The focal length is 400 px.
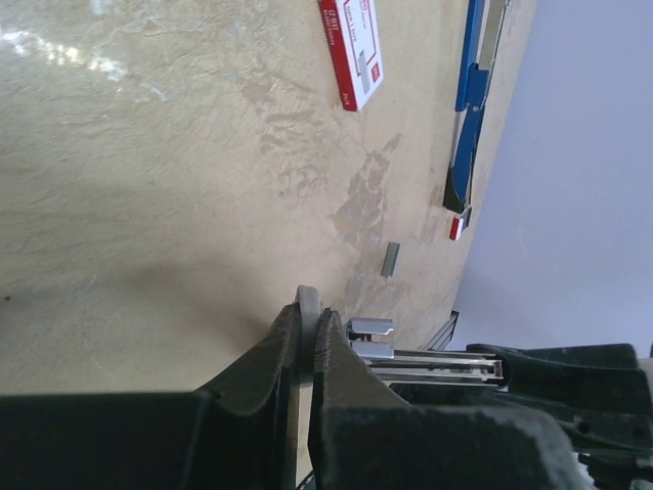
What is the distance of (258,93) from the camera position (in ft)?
0.621

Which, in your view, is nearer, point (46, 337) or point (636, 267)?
point (46, 337)

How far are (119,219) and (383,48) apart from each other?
21.8 centimetres

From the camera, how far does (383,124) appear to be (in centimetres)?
31.4

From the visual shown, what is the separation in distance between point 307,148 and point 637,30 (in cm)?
78.7

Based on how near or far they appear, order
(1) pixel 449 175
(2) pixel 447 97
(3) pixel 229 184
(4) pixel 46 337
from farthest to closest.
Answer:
(1) pixel 449 175, (2) pixel 447 97, (3) pixel 229 184, (4) pixel 46 337

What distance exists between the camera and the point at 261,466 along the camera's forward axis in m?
0.055

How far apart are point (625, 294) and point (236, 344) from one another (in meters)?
0.796

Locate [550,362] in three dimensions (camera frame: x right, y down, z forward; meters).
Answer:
(0.173, 0.091, 0.302)

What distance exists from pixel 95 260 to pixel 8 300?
0.028 meters

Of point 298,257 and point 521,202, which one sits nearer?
point 298,257

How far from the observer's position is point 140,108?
143 millimetres

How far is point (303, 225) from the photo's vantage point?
256mm

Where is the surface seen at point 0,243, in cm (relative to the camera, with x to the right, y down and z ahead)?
(-9.6, 0.0, 11.7)

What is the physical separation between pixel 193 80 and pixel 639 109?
0.833 m

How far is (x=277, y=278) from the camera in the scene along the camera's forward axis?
24.8 cm

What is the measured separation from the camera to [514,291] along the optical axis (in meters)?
0.836

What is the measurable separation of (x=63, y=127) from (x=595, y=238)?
0.865 m

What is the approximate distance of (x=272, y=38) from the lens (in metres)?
0.187

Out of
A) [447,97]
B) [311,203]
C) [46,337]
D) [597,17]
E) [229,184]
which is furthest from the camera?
[597,17]

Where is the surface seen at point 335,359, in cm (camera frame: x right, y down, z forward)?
(0.2, 2.7, 9.2)

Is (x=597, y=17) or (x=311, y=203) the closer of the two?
(x=311, y=203)

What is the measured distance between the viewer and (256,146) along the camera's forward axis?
19.9cm
